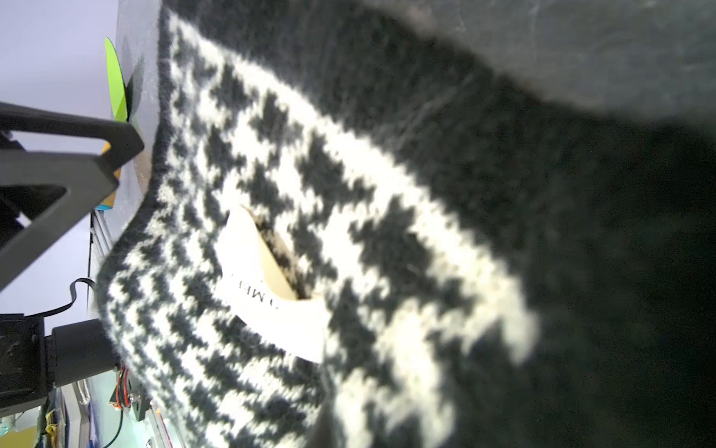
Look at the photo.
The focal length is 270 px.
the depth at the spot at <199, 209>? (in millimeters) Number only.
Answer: 119
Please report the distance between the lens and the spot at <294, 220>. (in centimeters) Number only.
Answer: 7.4
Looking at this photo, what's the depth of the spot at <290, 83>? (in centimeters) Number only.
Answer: 6.7
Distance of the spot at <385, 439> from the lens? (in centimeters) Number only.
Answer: 4.8
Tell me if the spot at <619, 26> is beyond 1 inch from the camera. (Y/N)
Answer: Y
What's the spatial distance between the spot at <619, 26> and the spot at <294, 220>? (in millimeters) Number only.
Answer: 90
